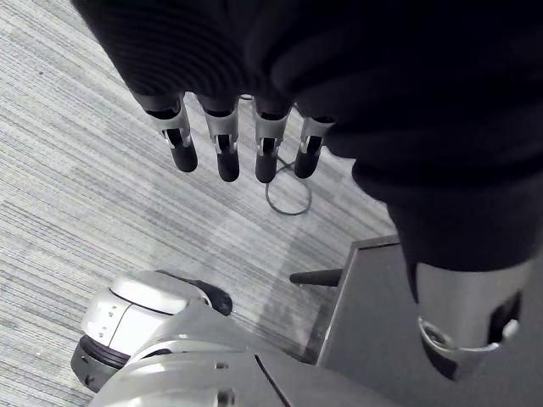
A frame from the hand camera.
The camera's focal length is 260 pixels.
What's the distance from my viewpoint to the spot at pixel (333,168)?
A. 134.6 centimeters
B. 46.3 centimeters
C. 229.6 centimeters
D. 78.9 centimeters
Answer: D
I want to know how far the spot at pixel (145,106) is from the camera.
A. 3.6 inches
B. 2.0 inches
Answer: A
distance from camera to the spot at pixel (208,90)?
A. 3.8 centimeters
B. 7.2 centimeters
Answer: B
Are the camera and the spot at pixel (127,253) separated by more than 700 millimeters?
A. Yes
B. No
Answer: B
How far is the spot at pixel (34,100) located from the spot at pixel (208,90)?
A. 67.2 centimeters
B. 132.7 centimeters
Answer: A
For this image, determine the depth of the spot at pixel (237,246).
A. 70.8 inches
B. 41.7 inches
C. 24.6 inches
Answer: C
